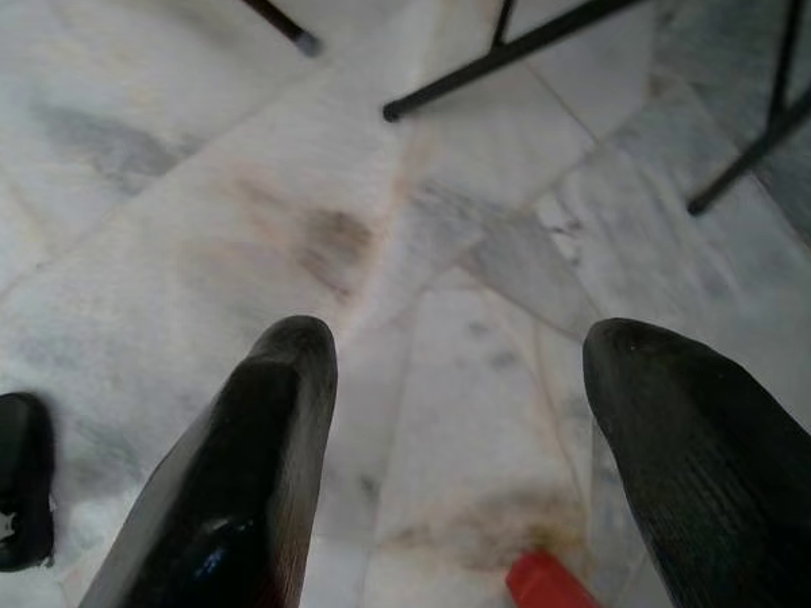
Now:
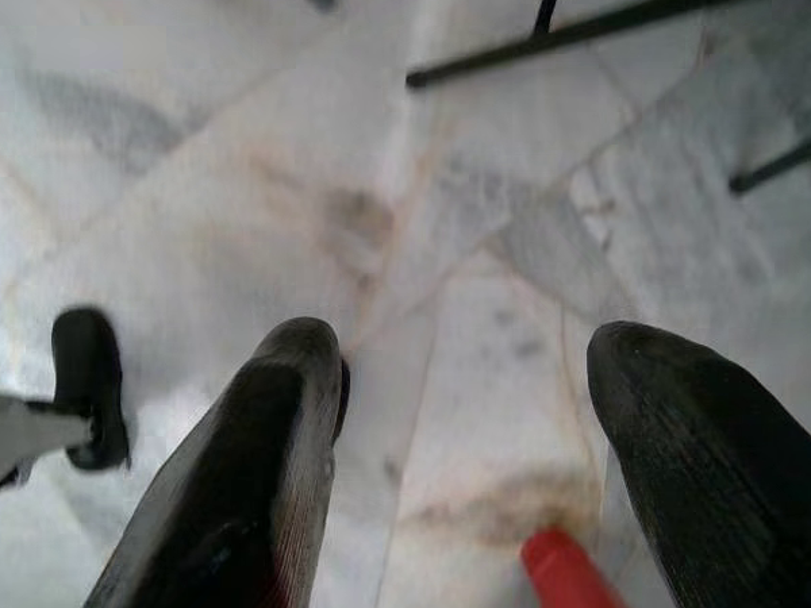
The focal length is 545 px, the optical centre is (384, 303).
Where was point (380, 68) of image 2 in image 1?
[359, 103]
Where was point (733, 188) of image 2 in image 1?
[691, 210]
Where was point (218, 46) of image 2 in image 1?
[213, 84]
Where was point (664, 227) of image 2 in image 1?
[629, 246]
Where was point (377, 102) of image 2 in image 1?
[356, 132]
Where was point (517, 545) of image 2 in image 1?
[501, 571]
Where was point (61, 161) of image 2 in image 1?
[61, 181]
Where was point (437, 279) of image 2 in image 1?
[413, 292]
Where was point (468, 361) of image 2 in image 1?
[445, 373]
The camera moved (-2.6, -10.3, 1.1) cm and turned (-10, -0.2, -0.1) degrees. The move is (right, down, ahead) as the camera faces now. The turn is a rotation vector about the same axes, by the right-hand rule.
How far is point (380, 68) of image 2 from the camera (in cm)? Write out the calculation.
Same point in image 1: (359, 103)
Lens distortion: small
Without the rotation = (359, 103) rotated by (10, 0.2, 0.1) degrees = (359, -14)
Shift in y = -14 − 68 = -82 px
Pixels from centre = -14 − 303 = -317 px
Depth = (focal length × move down − pixels from centre × move ahead) / shift = (545 × (-10.3) − (-317) × 1.1) / (-82) = (-5613.5 − (-348.7)) / (-82) = -5264.8 / (-82) = 64.2 cm
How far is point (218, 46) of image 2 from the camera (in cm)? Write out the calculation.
Same point in image 1: (213, 84)
Lens distortion: small
Without the rotation = (213, 84) rotated by (10, 0.2, 0.1) degrees = (200, -36)
Shift in y = -36 − 46 = -82 px
Pixels from centre = -36 − 303 = -339 px
Depth = (focal length × move down − pixels from centre × move ahead) / shift = (545 × (-10.3) − (-339) × 1.1) / (-82) = (-5613.5 − (-372.9)) / (-82) = -5240.6 / (-82) = 63.9 cm
